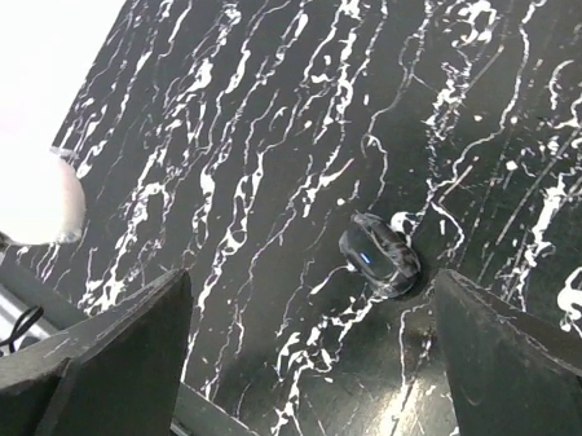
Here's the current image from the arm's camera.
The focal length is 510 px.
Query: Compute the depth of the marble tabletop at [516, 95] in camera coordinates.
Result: The camera is 36.7 centimeters from the marble tabletop at [516, 95].
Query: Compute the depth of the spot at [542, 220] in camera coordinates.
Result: The camera is 33.0 centimeters from the spot at [542, 220].
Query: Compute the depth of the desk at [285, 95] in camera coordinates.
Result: The camera is 49.8 centimeters from the desk at [285, 95].
